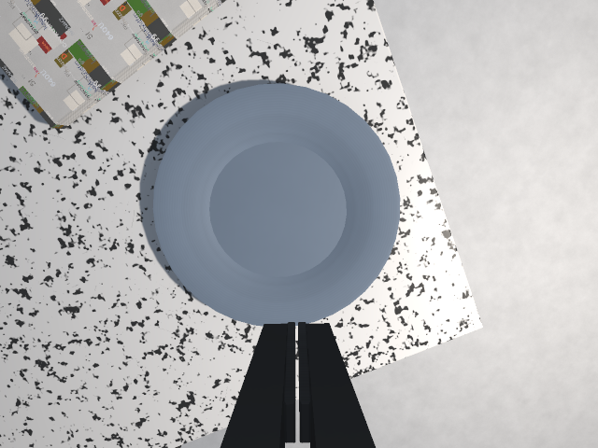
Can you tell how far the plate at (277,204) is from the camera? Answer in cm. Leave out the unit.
33.1
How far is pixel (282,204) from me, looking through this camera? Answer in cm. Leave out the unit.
33.2
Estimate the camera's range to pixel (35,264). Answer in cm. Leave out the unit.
34.0
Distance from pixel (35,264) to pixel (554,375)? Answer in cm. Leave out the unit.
135.8
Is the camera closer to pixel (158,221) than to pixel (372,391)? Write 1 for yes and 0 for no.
1
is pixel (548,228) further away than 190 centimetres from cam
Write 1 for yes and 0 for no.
0
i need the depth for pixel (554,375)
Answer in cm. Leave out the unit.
107.2
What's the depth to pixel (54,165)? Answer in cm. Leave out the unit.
32.2
